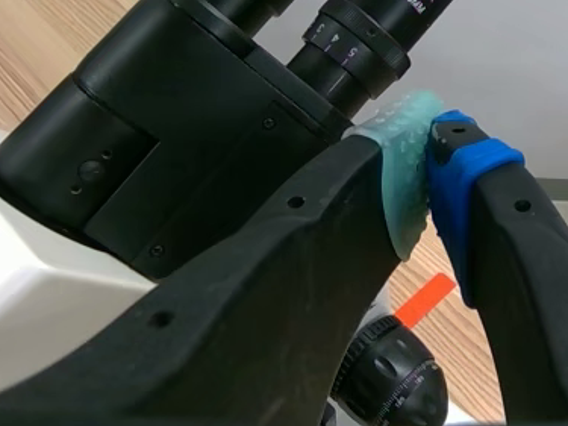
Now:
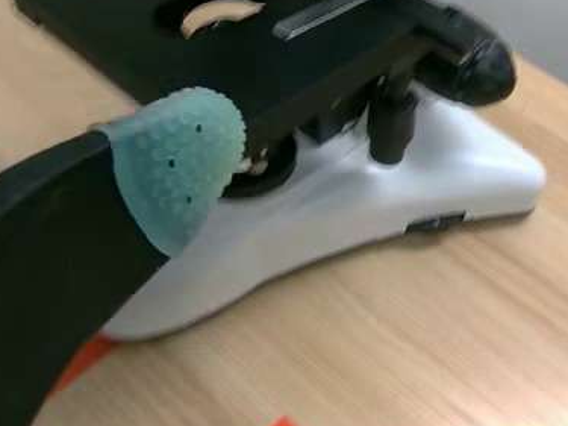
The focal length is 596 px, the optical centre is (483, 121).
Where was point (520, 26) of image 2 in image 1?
[546, 94]
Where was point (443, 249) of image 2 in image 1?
out of view
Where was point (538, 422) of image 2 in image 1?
out of view
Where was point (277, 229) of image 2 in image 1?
out of view
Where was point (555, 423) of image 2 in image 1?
out of view
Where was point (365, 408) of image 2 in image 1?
out of view
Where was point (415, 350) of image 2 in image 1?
out of view
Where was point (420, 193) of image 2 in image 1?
out of view
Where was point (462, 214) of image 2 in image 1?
out of view
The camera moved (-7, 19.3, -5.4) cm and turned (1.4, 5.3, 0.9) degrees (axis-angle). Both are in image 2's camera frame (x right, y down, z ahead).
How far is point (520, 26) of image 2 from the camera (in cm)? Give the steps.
In image 1: (546, 94)
Lens distortion: small
Corrected for the turn = (546, 94) rotated by (-1.4, -5.3, -0.9) degrees = (490, 108)
Disparity in y = 108 - 26 = 82 px
Pixels from centre = 108 - 121 = -13 px
Depth = (focal length * move down - pixels from centre * move ahead) / disparity = (596 * 19.3 - (-13) * (-5.4)) / 82 = (11502.8 - 70.2) / 82 = 11432.6 / 82 = 139.4 cm
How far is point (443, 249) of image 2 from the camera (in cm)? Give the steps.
In image 1: out of view, so can't triangulate
Depth by eye ~ 42.1 cm
